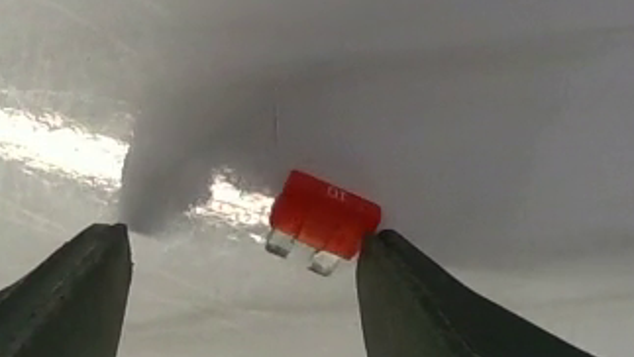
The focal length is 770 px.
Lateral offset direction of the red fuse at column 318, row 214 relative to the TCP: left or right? right
